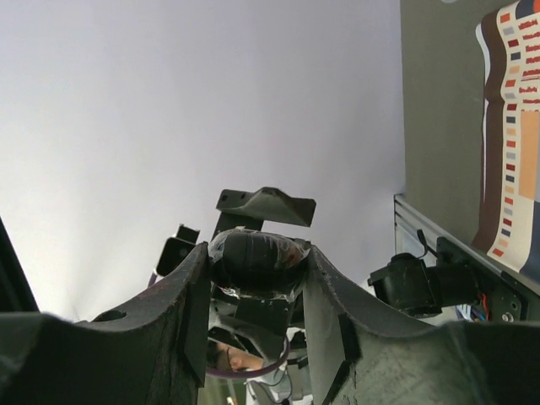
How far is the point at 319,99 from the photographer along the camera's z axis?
702 mm

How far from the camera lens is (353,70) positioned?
0.685m

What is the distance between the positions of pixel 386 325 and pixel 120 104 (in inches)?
29.32

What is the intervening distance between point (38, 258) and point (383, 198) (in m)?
0.841

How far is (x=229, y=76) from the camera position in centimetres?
68.1

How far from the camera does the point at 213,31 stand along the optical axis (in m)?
0.654

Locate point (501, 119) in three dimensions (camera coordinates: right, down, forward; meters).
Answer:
(0.278, -0.103, 0.392)

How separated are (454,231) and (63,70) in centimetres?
79.8

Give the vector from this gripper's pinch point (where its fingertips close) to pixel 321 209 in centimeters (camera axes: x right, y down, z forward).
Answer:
(12.4, -1.0, 63.3)

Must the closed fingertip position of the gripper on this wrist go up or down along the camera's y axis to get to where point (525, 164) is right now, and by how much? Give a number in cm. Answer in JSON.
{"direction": "up", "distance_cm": 6.7}

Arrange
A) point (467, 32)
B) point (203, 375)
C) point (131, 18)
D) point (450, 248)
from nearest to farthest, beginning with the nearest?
point (203, 375) < point (467, 32) < point (450, 248) < point (131, 18)

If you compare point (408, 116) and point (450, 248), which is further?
point (408, 116)

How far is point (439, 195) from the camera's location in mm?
579

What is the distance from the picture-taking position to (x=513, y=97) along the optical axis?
368mm

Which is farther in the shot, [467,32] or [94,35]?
[94,35]

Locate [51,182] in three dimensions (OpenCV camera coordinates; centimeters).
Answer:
(-48.8, -5.0, 73.2)

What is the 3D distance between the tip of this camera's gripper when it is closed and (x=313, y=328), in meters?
0.053

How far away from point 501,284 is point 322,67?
1.650 feet

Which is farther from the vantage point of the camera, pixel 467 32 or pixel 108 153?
pixel 108 153

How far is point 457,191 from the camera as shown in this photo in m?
0.517

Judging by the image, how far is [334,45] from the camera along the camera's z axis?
66.8cm

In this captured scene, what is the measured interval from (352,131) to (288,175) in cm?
16.9

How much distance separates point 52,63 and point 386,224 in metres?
0.803

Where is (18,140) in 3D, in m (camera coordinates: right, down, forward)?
(-0.539, -0.139, 0.699)

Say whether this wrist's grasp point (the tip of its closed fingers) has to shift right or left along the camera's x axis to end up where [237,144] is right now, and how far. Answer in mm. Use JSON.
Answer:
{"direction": "left", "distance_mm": 67}

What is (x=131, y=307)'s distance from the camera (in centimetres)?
7.7

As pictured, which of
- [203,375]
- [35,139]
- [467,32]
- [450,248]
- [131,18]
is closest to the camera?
[203,375]
